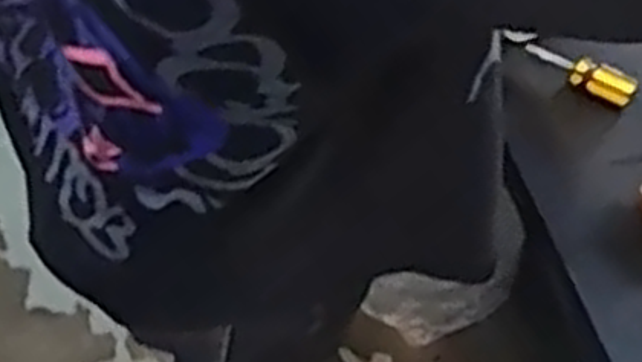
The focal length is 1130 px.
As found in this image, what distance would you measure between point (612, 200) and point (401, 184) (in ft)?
0.57

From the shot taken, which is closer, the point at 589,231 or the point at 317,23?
the point at 317,23

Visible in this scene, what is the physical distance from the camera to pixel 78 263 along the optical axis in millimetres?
729

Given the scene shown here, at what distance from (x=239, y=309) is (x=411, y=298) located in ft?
3.06

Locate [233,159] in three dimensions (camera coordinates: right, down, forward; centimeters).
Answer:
(-4.4, -1.1, 56.6)

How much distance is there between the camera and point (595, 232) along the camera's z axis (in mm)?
745

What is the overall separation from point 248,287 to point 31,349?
3.494 ft

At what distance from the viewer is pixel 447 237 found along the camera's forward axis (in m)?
0.74

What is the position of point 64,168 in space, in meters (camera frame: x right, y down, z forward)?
(-0.159, -0.008, 0.703)

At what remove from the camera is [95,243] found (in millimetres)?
707

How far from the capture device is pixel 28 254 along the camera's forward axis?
5.840ft

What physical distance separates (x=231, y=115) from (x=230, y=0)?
0.09 m

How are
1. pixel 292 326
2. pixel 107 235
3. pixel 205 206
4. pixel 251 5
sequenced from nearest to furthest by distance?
pixel 251 5 < pixel 205 206 < pixel 107 235 < pixel 292 326

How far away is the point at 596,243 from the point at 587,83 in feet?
0.40

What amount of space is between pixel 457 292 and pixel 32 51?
1084 mm

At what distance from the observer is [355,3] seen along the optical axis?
451mm

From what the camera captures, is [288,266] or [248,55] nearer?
[248,55]

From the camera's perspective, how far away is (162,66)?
48.6 cm

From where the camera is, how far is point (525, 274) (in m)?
1.67

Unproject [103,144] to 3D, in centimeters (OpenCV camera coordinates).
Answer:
(-11.5, -1.9, 59.6)

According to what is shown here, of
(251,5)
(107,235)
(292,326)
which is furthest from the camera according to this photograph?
(292,326)

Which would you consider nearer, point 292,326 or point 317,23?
point 317,23

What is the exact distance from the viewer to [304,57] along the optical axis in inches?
18.89
